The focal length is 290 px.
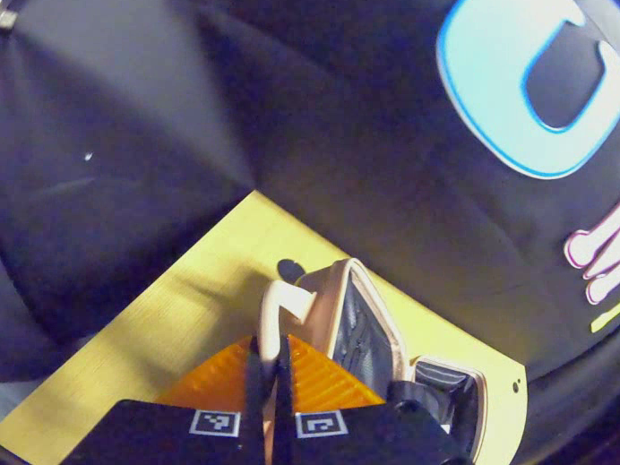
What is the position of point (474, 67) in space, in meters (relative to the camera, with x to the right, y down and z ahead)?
(0.181, -0.187, 0.219)

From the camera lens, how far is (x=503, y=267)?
16.72 inches

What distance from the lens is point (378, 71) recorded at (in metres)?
0.269

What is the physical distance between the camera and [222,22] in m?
0.257

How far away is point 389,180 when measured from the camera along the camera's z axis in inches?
15.17

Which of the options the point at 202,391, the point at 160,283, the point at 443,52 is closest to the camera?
the point at 202,391

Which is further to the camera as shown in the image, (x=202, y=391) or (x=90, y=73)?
(x=90, y=73)

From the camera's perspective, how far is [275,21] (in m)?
0.250

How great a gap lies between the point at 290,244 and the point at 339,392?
1.306ft

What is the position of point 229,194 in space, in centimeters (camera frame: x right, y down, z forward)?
(-14.6, -7.7, 51.1)

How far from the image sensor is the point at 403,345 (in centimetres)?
35.8

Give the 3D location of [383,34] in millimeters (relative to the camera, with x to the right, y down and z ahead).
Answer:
(86, -233, 233)

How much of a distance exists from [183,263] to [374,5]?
0.411 metres

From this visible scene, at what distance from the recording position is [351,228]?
490mm

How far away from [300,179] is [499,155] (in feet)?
0.966

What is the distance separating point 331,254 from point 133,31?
50.8 centimetres

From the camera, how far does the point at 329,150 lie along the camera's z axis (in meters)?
0.380

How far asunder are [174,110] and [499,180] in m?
0.458

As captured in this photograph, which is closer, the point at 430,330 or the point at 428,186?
the point at 428,186

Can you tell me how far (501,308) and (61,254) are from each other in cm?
83.0

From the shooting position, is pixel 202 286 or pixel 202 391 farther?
pixel 202 286

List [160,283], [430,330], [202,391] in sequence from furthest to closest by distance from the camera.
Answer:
[430,330] → [160,283] → [202,391]

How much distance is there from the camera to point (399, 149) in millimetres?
341
